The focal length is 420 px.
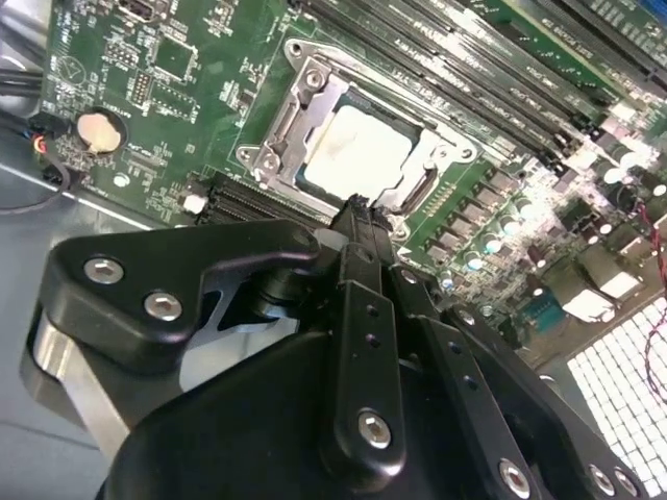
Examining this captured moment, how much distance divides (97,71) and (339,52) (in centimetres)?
11.0

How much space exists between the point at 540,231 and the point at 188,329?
0.213 meters

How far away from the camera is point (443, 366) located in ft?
0.278

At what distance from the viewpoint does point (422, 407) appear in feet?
0.264

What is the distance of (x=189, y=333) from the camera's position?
69 mm

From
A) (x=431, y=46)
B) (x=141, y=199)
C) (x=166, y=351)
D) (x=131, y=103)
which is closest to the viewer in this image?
(x=166, y=351)

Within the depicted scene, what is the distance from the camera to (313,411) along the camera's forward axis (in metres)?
0.069

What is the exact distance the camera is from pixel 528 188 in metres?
0.213

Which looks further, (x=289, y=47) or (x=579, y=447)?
(x=289, y=47)

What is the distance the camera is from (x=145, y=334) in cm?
6.4

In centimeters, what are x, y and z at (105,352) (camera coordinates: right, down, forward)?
(-3.7, 1.7, 6.8)

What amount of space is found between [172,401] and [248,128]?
160mm

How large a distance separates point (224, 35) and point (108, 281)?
14.3cm

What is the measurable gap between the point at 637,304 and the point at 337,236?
0.179m

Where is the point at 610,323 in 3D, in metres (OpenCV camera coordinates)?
(0.151, 0.041, 0.222)

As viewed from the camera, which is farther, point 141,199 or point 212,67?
point 141,199

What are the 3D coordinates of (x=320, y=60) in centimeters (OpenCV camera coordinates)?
(-0.5, -8.0, 17.7)

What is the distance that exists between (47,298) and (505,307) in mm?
254

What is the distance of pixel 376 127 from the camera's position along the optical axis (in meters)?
0.188

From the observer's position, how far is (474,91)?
0.183m

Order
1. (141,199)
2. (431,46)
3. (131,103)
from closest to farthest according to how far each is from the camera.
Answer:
(431,46) → (131,103) → (141,199)

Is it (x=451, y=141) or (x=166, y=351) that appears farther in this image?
(x=451, y=141)

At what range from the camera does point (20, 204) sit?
198 millimetres
